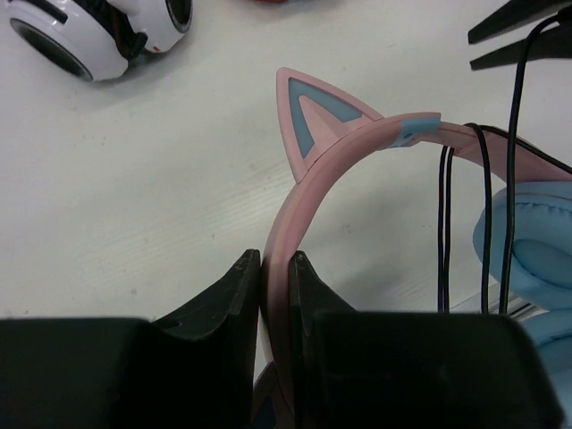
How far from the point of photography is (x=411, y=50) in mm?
375

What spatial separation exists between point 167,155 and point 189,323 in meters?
0.29

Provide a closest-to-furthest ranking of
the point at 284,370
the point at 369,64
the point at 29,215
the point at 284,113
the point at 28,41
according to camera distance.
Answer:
1. the point at 284,370
2. the point at 284,113
3. the point at 28,41
4. the point at 29,215
5. the point at 369,64

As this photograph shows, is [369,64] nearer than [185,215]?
No

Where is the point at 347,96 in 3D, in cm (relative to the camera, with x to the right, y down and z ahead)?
(2.6, -5.4, 15.4)

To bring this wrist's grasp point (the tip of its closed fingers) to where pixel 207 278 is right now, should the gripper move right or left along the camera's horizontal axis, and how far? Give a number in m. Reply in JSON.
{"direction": "left", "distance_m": 0.068}

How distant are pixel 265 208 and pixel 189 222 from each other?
7.2 cm

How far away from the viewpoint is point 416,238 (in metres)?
0.35

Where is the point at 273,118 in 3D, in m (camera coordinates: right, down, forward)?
(-0.015, -0.100, 0.349)

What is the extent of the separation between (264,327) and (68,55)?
28.5 centimetres

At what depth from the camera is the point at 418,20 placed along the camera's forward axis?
38.2 cm

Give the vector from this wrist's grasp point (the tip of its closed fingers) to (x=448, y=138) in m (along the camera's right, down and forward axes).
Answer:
(0.087, -0.057, 0.026)

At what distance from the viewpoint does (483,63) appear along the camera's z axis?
15.7 centimetres

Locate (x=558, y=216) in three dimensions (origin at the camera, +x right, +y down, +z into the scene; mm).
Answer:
(126, -1, 161)

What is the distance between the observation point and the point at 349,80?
1.191ft

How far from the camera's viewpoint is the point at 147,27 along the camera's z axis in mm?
285

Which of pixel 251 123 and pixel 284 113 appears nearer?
pixel 284 113

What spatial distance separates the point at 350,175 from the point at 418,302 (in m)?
0.14

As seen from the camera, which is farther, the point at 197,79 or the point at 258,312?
the point at 197,79

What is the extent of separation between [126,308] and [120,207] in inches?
3.63

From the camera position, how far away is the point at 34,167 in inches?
12.56

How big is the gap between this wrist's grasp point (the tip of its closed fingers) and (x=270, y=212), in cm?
18.8

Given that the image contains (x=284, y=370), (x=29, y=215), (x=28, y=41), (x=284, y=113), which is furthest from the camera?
(x=29, y=215)

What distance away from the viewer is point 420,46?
37.7 cm

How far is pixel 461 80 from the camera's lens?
1.235 feet

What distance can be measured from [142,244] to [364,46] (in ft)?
0.99

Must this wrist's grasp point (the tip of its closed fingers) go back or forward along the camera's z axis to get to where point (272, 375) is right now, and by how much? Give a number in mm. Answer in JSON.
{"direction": "back", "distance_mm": 26}
